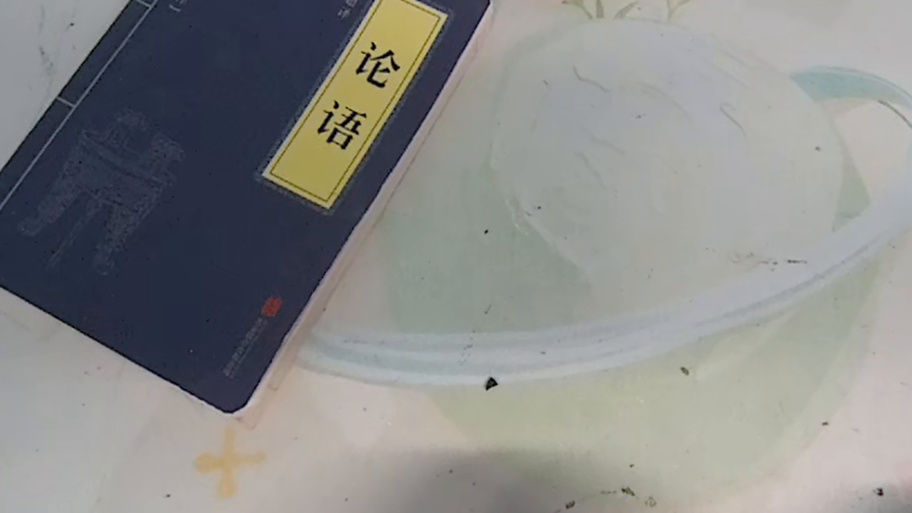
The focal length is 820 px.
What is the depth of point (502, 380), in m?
0.299
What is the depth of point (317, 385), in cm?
29.4
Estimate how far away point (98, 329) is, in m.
0.282
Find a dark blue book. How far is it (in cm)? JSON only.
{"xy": [172, 212], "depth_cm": 30.0}
